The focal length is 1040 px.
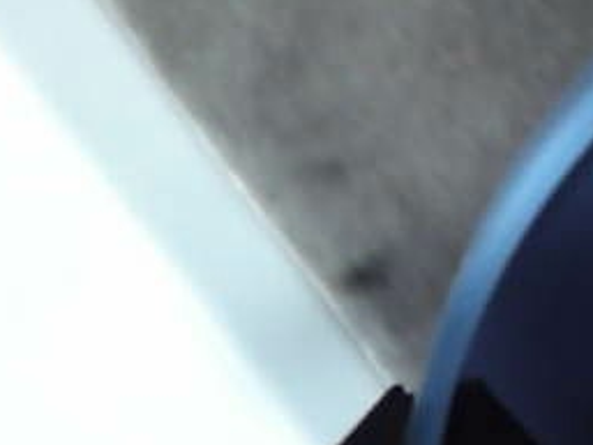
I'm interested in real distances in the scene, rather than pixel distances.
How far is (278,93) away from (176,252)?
0.031 m

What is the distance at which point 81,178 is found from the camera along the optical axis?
16.5 centimetres

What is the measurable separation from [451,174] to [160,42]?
4.7cm

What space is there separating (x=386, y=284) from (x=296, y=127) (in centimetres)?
2.9

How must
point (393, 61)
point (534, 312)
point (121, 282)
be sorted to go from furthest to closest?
point (121, 282) > point (393, 61) > point (534, 312)

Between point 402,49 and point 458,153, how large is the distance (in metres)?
0.018

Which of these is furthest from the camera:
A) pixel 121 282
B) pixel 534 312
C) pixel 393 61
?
pixel 121 282

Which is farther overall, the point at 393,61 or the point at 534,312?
the point at 393,61

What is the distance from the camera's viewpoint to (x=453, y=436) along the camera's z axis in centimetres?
11.2

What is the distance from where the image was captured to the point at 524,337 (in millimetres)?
125

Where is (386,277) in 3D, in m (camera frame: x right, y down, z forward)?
(0.014, 0.009, 0.162)

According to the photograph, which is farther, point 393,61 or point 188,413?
point 188,413

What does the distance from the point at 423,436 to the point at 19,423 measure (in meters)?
0.103

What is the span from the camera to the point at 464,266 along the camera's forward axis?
97mm

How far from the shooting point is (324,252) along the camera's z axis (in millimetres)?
162

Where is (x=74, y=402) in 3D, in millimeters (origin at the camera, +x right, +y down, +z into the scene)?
(-36, 30, 182)

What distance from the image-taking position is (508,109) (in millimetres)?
147

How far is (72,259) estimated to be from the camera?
0.171 metres

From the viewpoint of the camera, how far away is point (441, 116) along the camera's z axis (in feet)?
0.491

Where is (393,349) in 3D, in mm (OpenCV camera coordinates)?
(15, 20, 166)

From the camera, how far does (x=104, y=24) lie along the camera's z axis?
15.5 centimetres

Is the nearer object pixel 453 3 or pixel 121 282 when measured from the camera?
pixel 453 3

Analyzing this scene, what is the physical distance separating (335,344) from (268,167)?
31 millimetres
